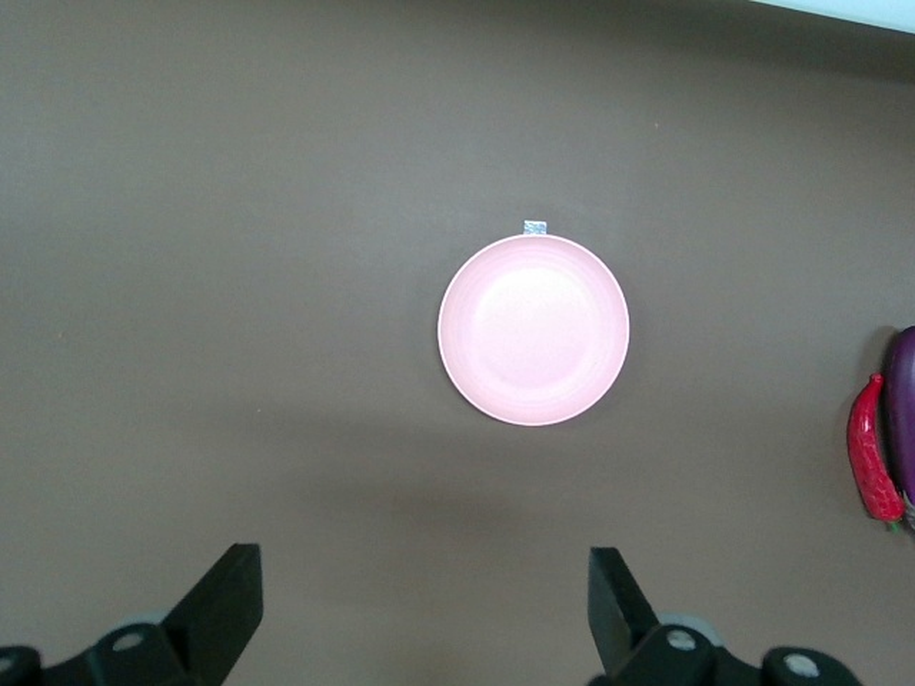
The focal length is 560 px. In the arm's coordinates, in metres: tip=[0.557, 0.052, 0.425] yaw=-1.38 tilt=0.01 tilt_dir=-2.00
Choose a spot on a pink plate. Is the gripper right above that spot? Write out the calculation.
Pink plate: at (535, 315)
Spot straight below the gripper: (448, 370)
Offset right in the picture ≈ 0.094 m
Offset up in the picture ≈ 0.055 m
Picture right, in the arm's axes = (cos(yaw), sin(yaw)) = (cos(-1.38), sin(-1.38)) = (0.190, -0.982)
Picture up, in the arm's axes = (-sin(yaw), cos(yaw)) = (0.982, 0.190)
Move = offset right × picture right + offset up × picture up = 0.094 × (0.190, -0.982) + 0.055 × (0.982, 0.190) = (0.072, -0.082) m
Goal = tip + move = (0.557, 0.052) + (0.072, -0.082) = (0.629, -0.030) m
Length of the move = √(0.072² + (-0.082)²) = 0.109 m
Lined up (within 0.02 m)? 0.109 ≥ 0.02, so no
